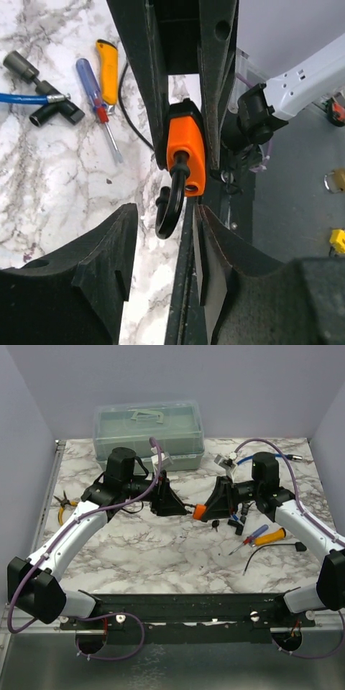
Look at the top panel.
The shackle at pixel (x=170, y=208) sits 2 cm from the gripper's fingertips.
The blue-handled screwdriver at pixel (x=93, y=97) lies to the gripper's left.
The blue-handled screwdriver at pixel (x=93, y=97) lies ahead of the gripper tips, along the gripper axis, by 31 cm.
